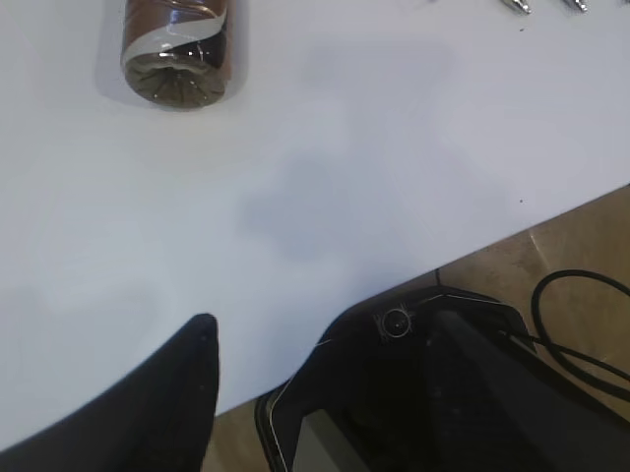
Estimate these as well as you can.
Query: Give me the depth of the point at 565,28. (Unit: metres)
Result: 0.356 metres
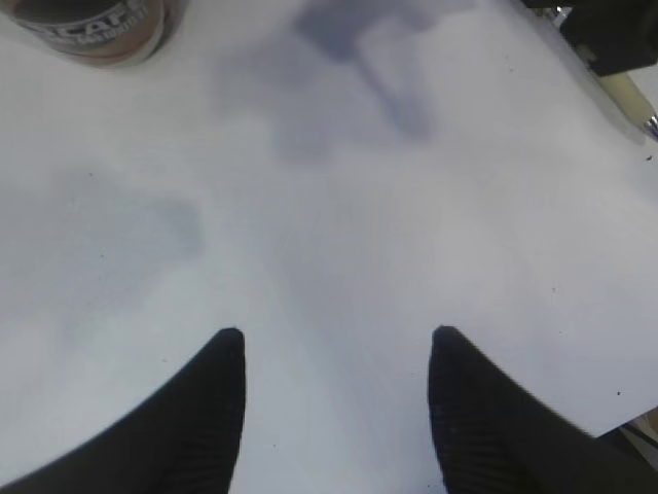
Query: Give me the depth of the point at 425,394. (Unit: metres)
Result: 0.257 metres
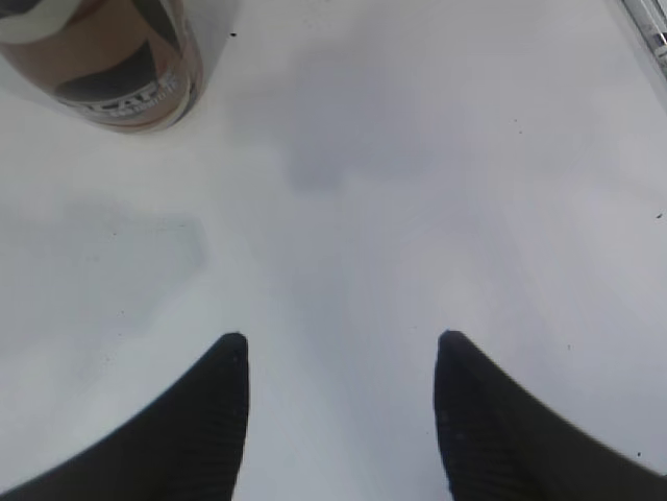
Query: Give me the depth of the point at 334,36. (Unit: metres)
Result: 0.244 metres
